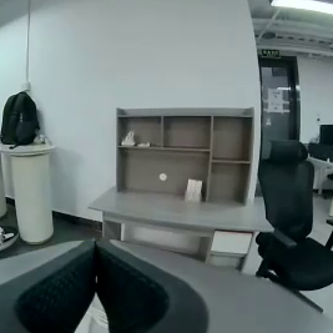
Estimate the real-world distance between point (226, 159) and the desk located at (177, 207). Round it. About 0.5 metres.
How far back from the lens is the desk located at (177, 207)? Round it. Around 1.2 metres.
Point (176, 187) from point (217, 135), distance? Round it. approx 0.5 metres
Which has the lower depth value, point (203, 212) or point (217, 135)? I'd say point (203, 212).
